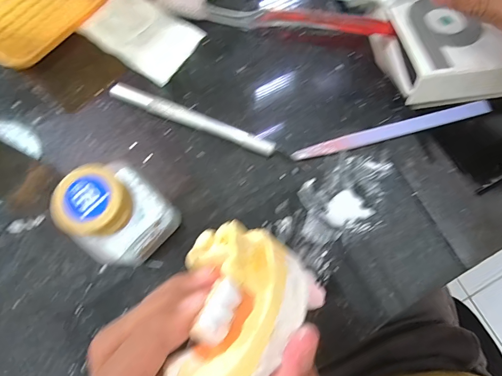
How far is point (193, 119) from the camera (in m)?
0.220
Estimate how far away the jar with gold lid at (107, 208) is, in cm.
17.5
